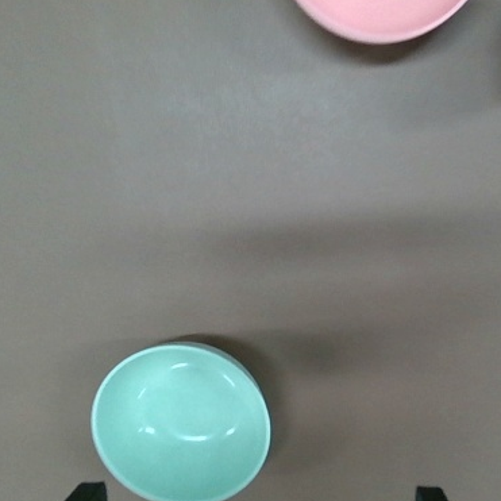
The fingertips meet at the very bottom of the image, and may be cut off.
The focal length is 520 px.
How far must the jaws travel forward to reach the level of the pink bowl at (365,11)?
approx. 21.0 centimetres
What is the vertical displacement of the pink bowl at (365,11) from the gripper axis in the gripper's frame?
up 23.4 centimetres
The green bowl at (181,419) - right of the hand or not? (Y/N)
N
how much do we shift the wrist sideways to center the fingers on the pink bowl at (365,11)
right 5.6 centimetres
what's the forward distance to the green bowl at (181,419) from the fingertips along the gripper's pointing direction
approx. 27.2 centimetres
